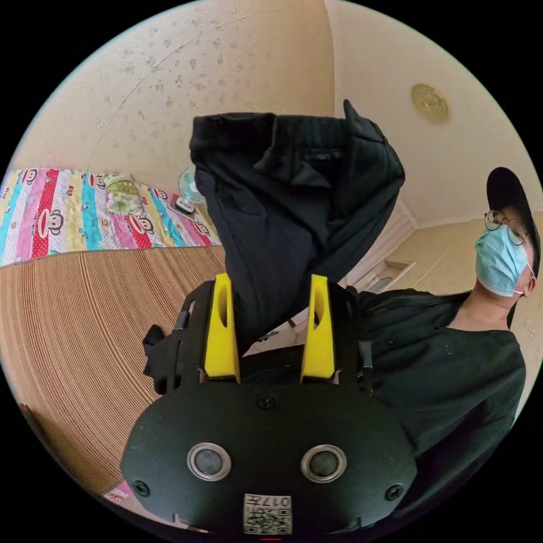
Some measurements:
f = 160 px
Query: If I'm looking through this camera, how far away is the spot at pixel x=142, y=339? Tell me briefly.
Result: About 476 millimeters from the camera.
